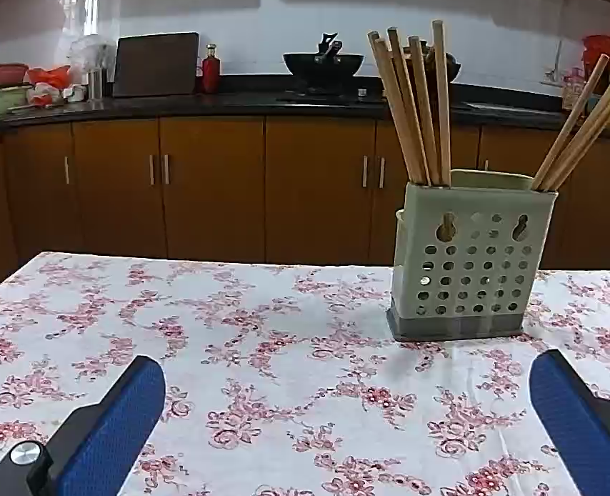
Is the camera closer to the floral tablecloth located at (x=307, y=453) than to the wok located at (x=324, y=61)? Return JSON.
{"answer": true}
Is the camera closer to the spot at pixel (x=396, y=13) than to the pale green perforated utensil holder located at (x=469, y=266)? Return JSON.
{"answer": false}
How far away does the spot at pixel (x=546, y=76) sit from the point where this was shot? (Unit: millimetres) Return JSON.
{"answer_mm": 1812}
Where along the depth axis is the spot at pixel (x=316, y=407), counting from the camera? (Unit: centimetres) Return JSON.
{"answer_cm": 29.5}
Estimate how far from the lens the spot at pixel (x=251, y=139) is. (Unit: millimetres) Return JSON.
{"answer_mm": 1445}
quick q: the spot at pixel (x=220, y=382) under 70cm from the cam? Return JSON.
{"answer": true}
